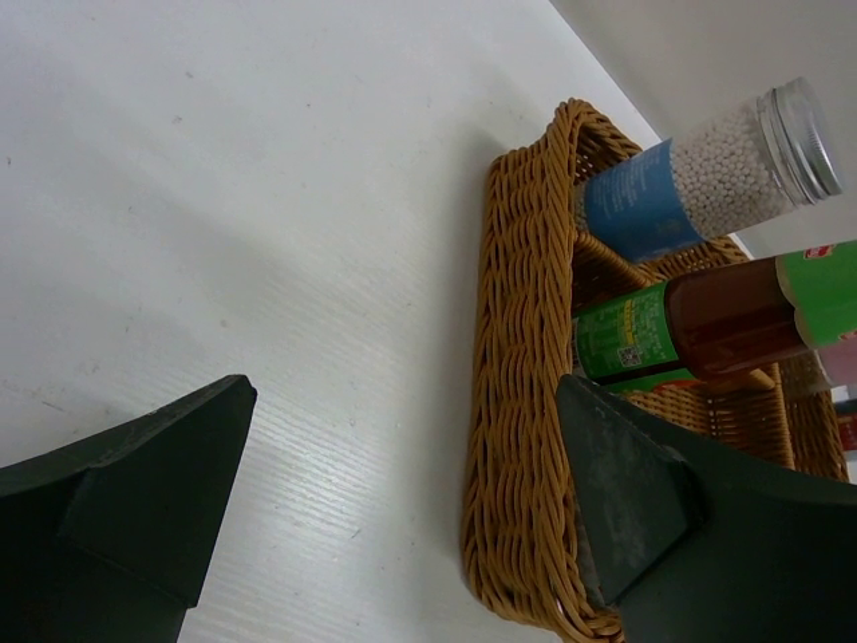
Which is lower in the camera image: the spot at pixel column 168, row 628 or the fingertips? The spot at pixel column 168, row 628.
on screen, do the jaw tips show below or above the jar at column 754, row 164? Below.
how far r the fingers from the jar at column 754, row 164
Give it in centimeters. About 20.2 centimeters.
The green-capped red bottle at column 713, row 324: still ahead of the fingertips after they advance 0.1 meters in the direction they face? Nope.
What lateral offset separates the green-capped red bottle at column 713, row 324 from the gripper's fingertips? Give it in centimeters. Right: 13.3 centimeters.
